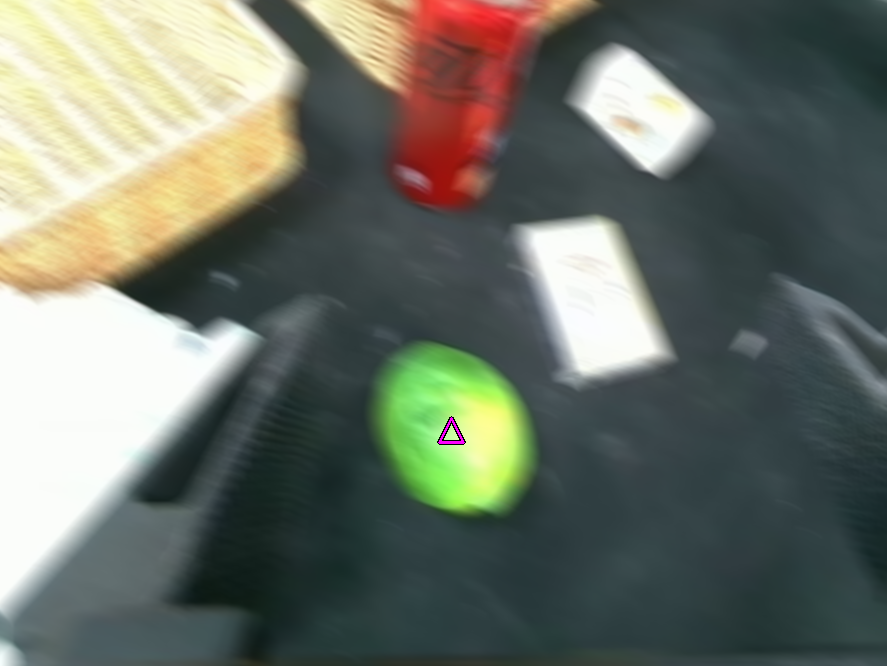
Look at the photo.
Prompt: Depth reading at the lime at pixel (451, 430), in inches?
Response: 10.0

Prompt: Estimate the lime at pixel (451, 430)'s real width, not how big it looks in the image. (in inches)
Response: 2.6

